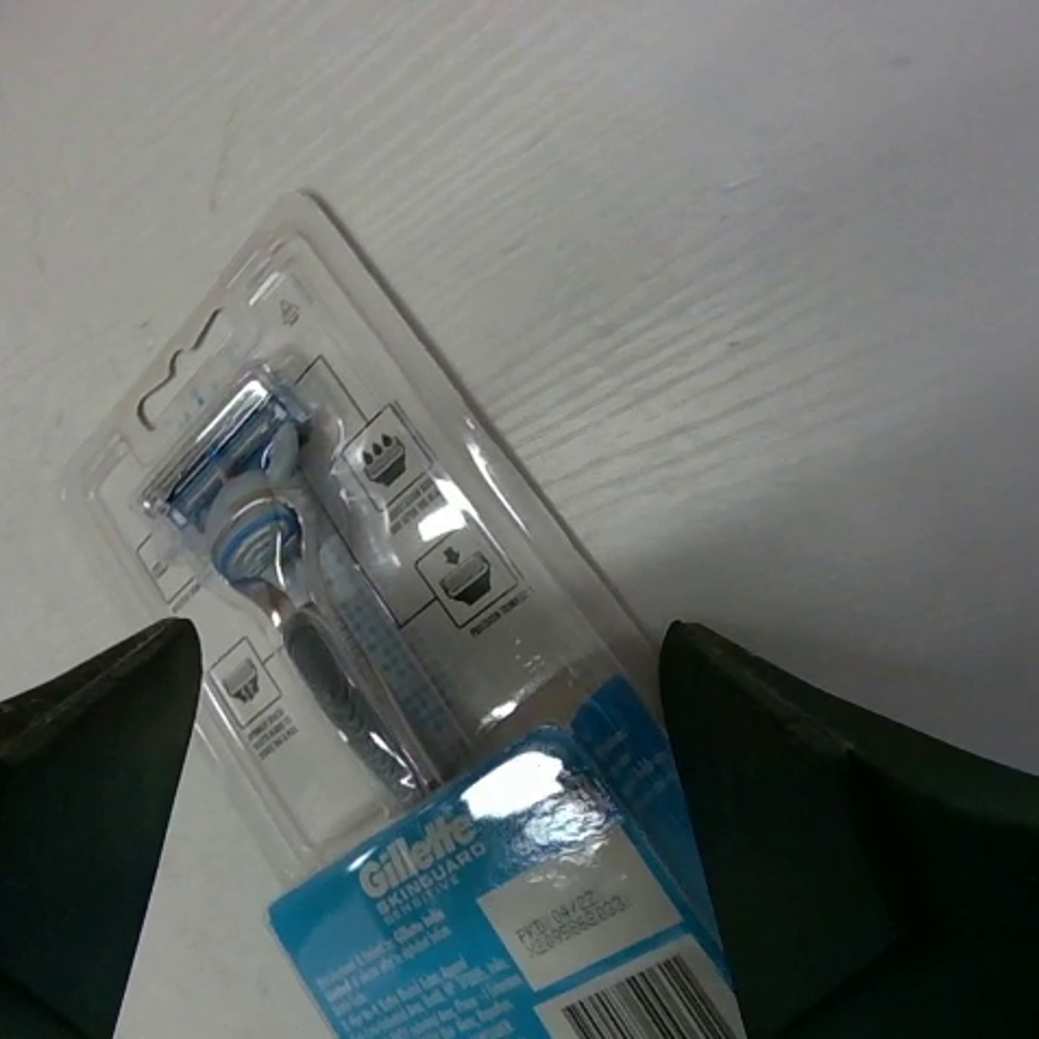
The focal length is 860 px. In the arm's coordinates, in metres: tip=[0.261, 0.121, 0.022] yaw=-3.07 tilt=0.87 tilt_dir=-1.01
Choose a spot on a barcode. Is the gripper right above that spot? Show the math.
Barcode: at (621, 1007)
Going straight down, the gripper lands at: (466, 604)
Offset right in the image ≈ 0.038 m
Offset up in the image ≈ -0.060 m
Image right, in the arm's axes = (cos(yaw), sin(yaw)) = (cos(-3.07), sin(-3.07)) = (-0.997, -0.072)
Image up, in the arm's axes = (-sin(yaw), cos(yaw)) = (0.072, -0.997)
Move = offset right * image right + offset up * image up = 0.038 * (-0.997, -0.072) + (-0.060) * (0.072, -0.997) = (-0.042, 0.057) m
New position = tip + move = (0.261, 0.121) + (-0.042, 0.057) = (0.219, 0.178) m
Distance to move = sqrt((-0.042)^2 + 0.057^2) = 0.071 m
Lined up (within 0.02 m)? 0.071 >= 0.02, so no
